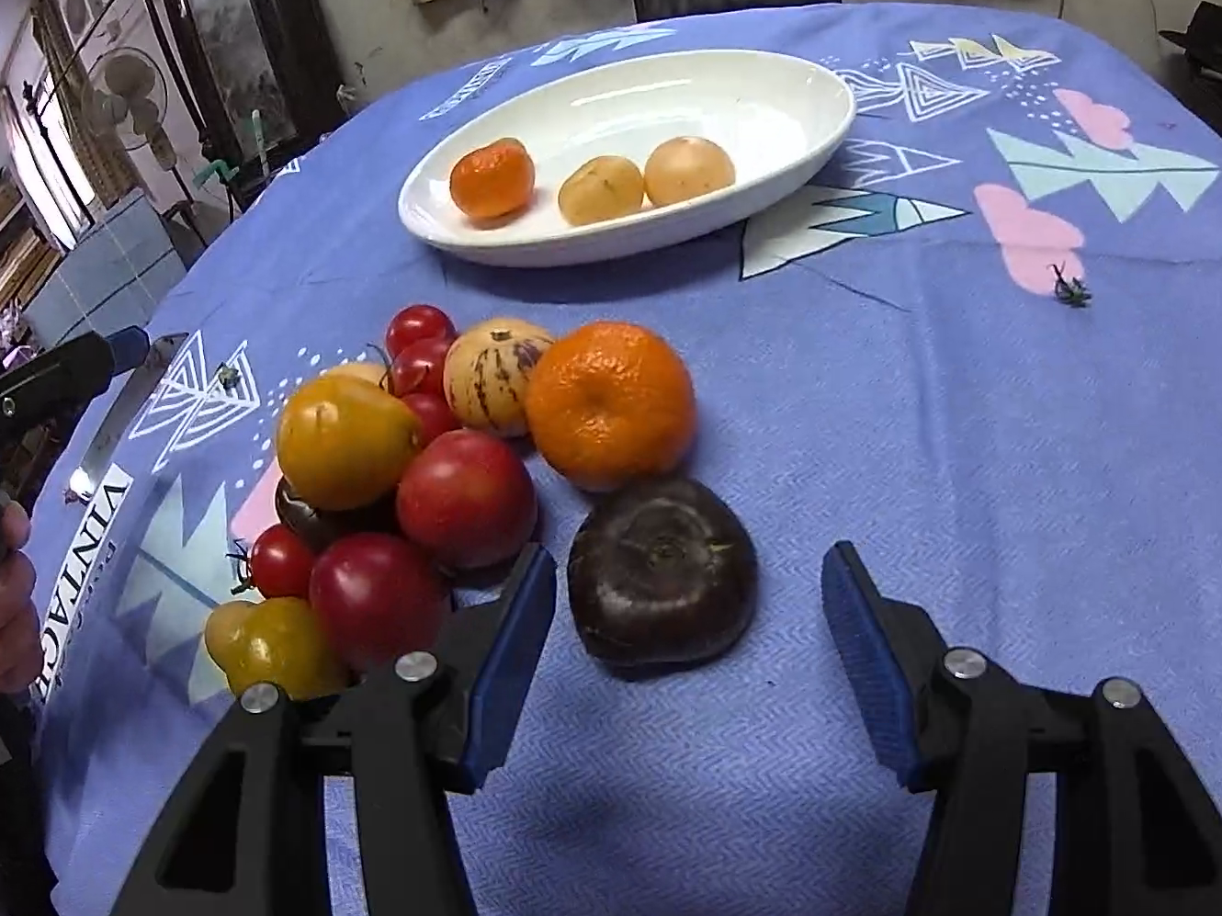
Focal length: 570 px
- nearer of the white plate and the dark purple-brown fruit at (660, 572): dark purple-brown fruit
- the tangerine at (608, 398) width estimate (m): 0.04
